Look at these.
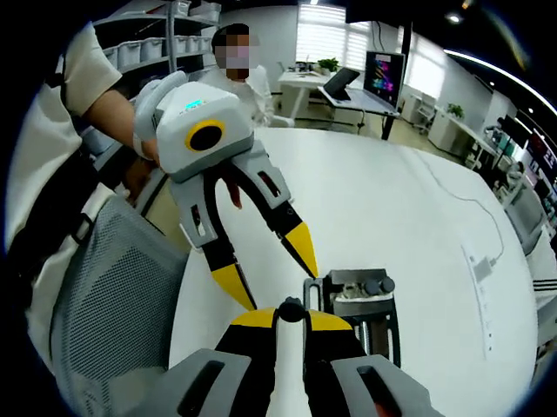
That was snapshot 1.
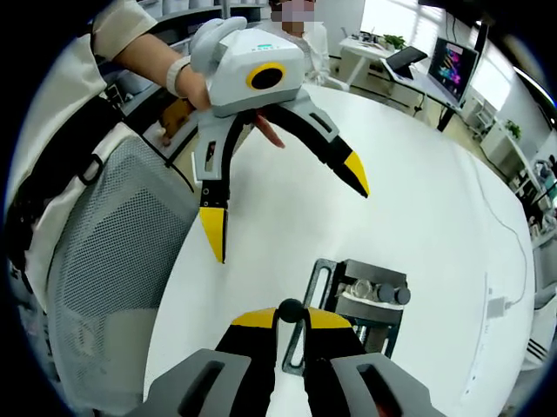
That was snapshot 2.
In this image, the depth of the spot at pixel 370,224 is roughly 25.1 cm.
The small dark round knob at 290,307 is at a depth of 12.0 cm.
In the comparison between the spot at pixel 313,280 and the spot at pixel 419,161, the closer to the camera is the spot at pixel 313,280.
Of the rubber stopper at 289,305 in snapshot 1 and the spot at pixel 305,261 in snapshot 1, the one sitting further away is the spot at pixel 305,261 in snapshot 1.
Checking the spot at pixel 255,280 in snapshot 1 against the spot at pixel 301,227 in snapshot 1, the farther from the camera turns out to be the spot at pixel 255,280 in snapshot 1.
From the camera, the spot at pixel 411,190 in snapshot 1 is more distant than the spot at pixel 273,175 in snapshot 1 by 24.0 cm.
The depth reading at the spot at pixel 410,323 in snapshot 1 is 20.2 cm.
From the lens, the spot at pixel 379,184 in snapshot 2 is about 28.4 cm away.
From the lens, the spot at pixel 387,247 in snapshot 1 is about 28.9 cm away.
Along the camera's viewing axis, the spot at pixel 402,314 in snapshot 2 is 18.9 cm out.
